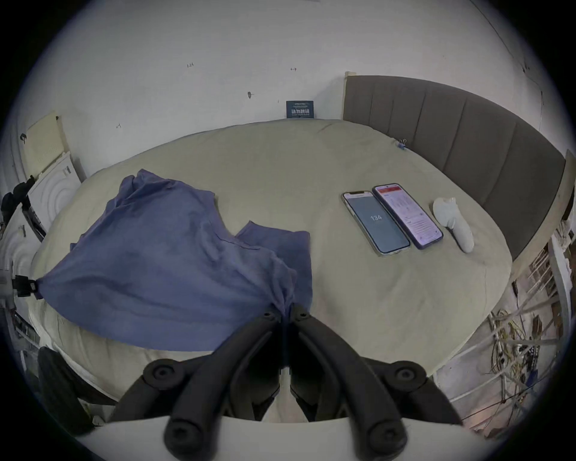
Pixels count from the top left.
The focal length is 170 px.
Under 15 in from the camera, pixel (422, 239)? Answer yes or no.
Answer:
yes
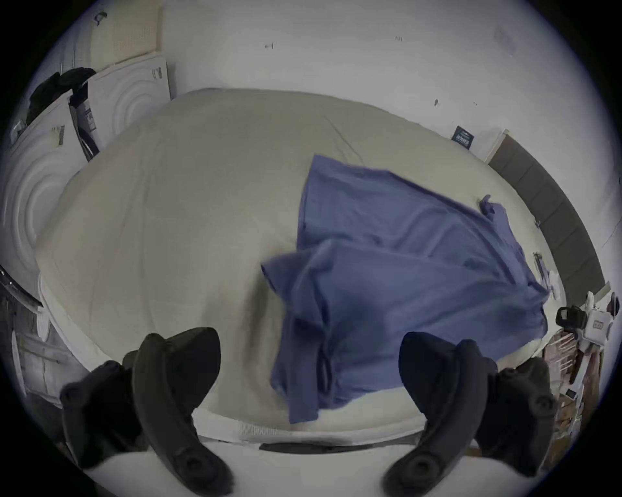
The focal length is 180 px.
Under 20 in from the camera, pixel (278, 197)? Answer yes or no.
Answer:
yes
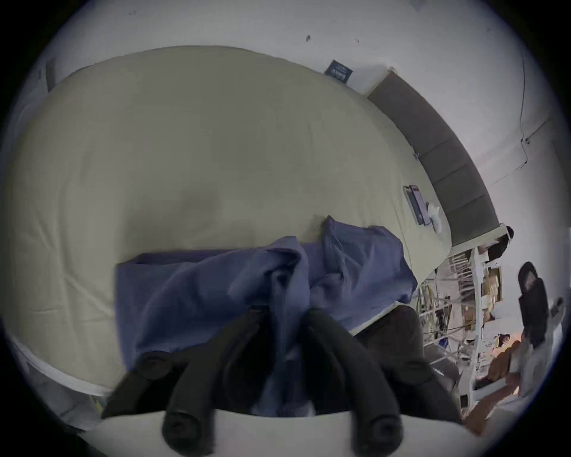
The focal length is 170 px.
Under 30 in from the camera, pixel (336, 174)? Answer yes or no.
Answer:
yes
